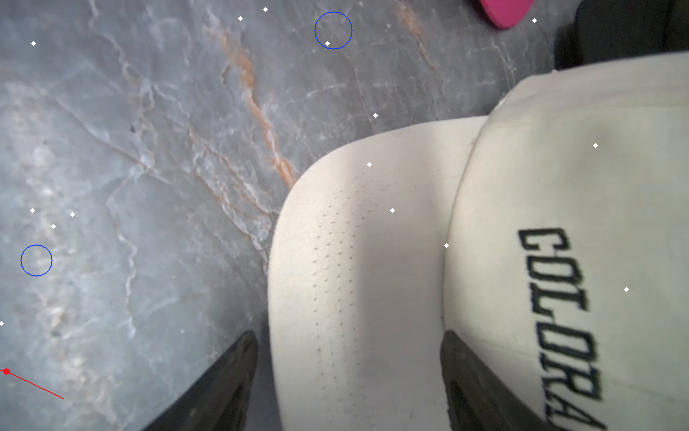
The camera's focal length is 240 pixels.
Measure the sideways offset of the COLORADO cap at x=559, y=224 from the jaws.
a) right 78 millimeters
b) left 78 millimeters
a
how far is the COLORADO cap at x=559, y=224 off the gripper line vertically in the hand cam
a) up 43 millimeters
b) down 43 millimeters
a
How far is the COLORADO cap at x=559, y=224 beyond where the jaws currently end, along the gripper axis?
16 millimeters
